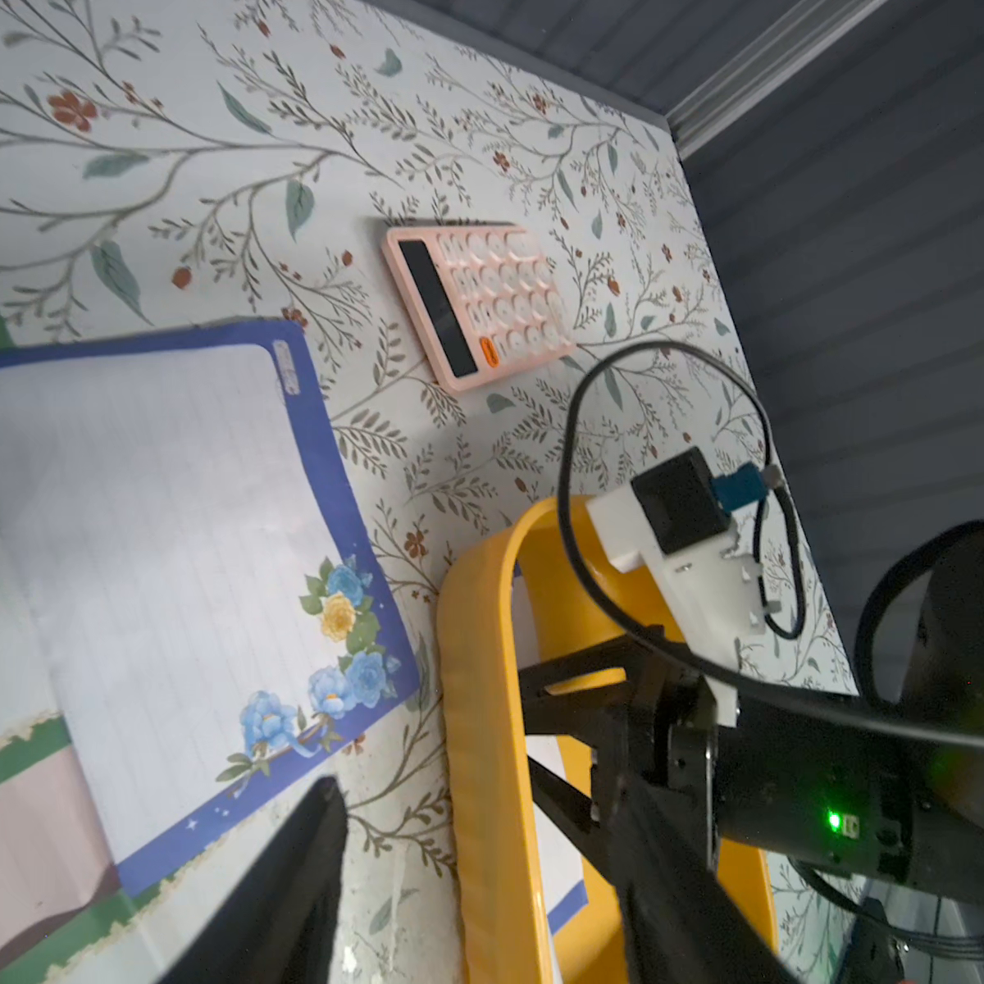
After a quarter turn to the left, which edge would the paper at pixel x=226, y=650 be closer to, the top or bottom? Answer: bottom
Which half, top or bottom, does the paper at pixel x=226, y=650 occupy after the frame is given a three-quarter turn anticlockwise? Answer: top
